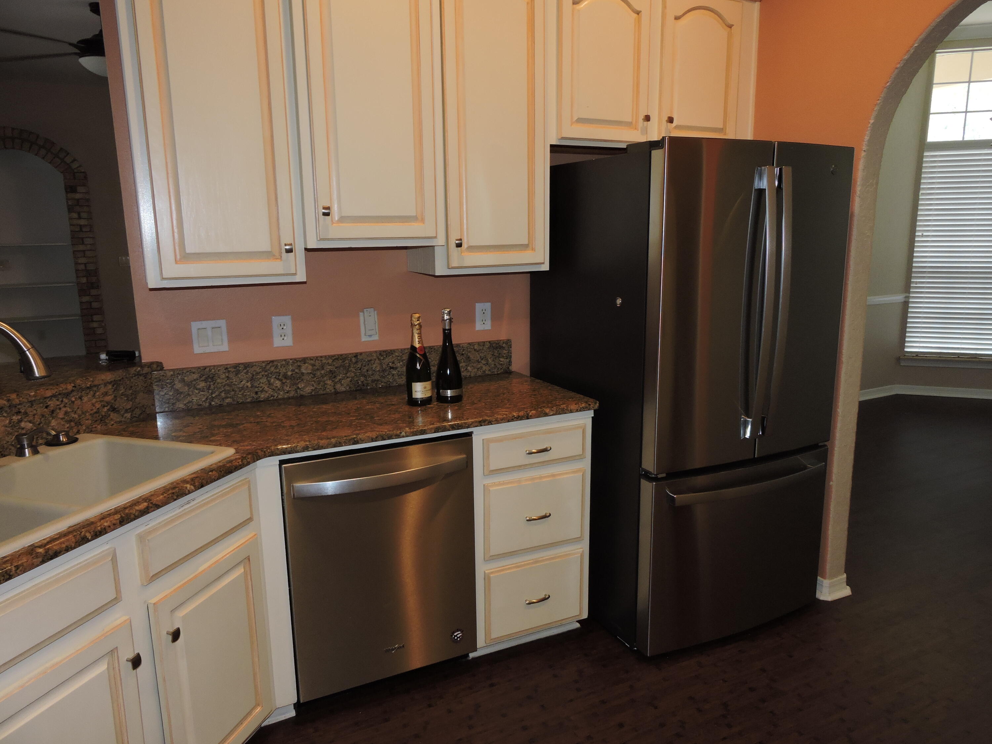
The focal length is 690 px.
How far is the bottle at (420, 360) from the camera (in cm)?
240.0
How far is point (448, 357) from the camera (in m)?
2.379
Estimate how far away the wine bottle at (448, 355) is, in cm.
242.6
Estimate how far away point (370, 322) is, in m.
2.648
